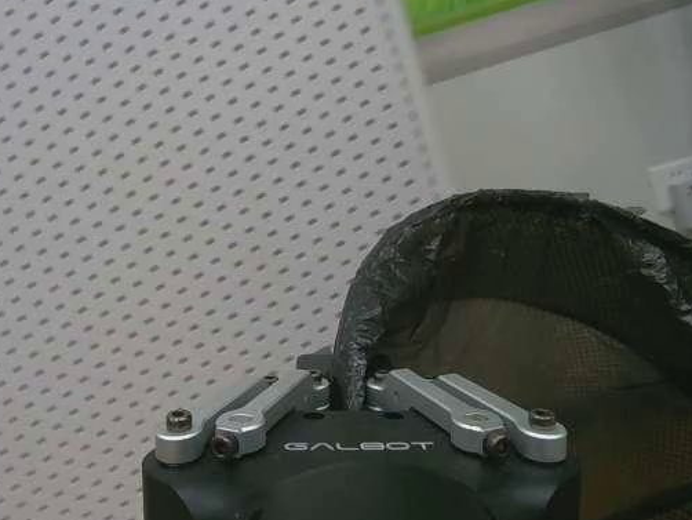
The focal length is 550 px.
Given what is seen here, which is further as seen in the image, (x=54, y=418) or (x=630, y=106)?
(x=630, y=106)

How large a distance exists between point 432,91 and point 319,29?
22.12 inches

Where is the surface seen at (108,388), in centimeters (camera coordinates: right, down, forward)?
(-19.7, 10.6, 44.2)

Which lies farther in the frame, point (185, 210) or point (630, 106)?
point (630, 106)

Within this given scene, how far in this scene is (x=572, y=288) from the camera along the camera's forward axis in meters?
0.27

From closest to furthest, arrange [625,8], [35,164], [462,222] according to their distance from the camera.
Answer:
[462,222], [35,164], [625,8]

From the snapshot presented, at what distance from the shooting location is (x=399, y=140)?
439 millimetres

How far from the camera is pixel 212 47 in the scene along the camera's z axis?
425 mm

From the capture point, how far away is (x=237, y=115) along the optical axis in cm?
42.9

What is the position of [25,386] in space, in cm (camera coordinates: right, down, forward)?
(-26.8, 10.6, 44.1)

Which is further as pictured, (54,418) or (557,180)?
(557,180)

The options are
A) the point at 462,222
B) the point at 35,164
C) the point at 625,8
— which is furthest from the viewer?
the point at 625,8

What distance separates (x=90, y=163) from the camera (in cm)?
42.5

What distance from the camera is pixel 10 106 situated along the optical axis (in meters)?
0.42

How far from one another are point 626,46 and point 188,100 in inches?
33.58

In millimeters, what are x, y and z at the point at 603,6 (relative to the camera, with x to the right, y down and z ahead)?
(447, -442, 951)

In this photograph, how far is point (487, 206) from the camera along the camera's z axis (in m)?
0.25

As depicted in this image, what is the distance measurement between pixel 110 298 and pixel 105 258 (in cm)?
3.3

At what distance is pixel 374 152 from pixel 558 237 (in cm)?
21.0

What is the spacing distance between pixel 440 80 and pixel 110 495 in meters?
0.80

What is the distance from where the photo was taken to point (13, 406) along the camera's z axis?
438mm

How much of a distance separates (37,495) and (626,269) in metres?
0.47

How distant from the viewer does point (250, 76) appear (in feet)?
1.40
